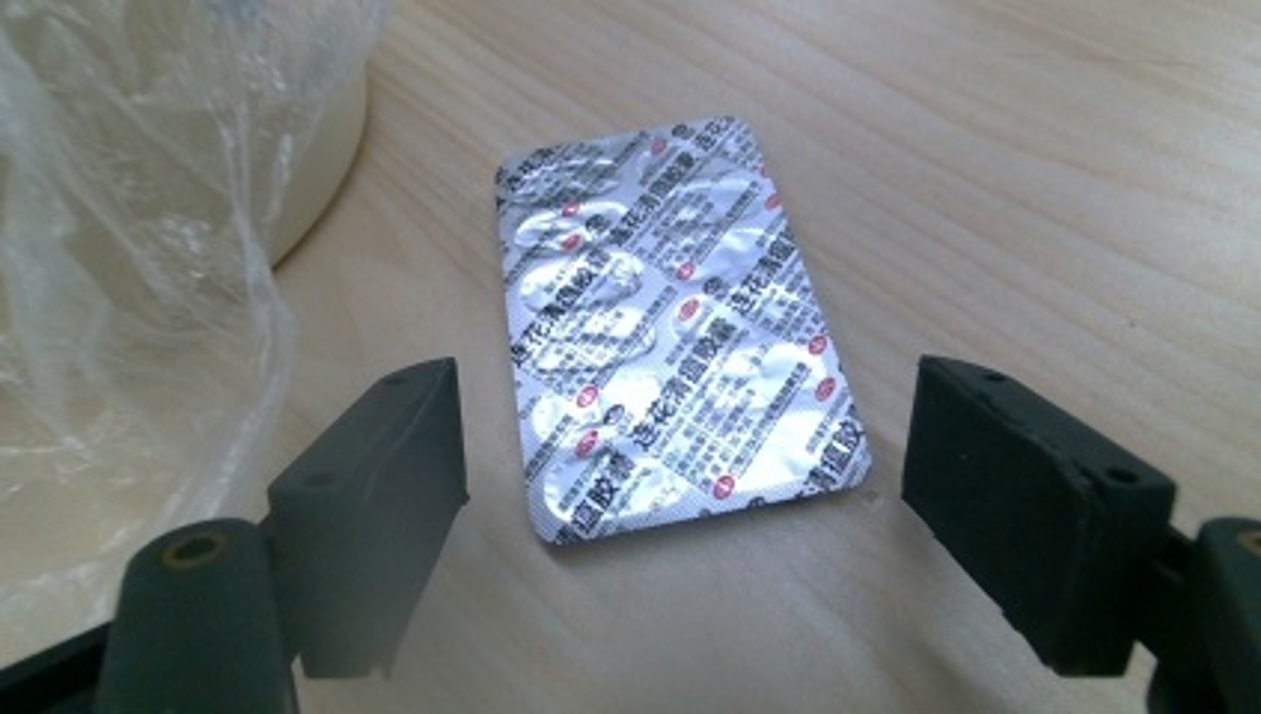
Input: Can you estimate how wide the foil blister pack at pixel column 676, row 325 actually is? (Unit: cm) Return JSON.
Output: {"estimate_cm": 5.8}
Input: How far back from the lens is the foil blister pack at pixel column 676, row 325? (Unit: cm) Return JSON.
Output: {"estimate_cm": 11.9}
